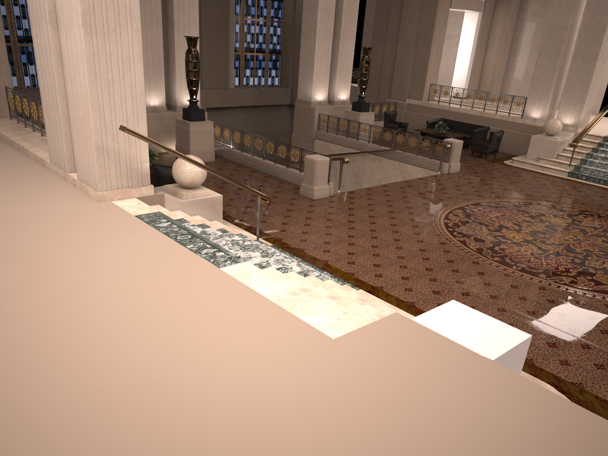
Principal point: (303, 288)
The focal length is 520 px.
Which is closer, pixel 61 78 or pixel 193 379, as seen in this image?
pixel 193 379

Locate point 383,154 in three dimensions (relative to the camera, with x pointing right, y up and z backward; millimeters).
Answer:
(2281, 3809, -14940)

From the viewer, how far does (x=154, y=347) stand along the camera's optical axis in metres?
3.73

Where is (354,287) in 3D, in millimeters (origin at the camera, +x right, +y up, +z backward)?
(656, 13, -6757)

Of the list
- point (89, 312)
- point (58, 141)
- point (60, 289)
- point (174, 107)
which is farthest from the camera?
point (174, 107)

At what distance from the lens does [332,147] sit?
16.3 metres

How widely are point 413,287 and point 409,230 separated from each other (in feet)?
7.84

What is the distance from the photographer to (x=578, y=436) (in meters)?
3.19

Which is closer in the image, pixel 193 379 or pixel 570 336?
pixel 193 379

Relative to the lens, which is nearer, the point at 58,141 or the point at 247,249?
the point at 247,249

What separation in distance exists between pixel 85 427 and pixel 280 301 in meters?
1.97

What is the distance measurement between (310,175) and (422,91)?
10.6m

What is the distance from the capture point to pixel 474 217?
1039 cm

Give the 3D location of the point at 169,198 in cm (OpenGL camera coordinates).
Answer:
(-184, 123, -717)

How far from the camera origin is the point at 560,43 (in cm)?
1509

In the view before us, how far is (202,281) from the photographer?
4.73 metres

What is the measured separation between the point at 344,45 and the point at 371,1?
463 centimetres

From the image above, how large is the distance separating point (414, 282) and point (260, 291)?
132 inches

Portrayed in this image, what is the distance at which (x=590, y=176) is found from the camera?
13.9 m

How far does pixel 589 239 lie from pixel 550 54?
850 cm

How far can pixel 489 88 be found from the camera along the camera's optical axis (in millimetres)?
22043

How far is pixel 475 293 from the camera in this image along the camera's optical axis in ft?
23.7

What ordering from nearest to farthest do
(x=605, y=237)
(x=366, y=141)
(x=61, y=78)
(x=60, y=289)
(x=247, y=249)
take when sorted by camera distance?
(x=60, y=289)
(x=247, y=249)
(x=61, y=78)
(x=605, y=237)
(x=366, y=141)
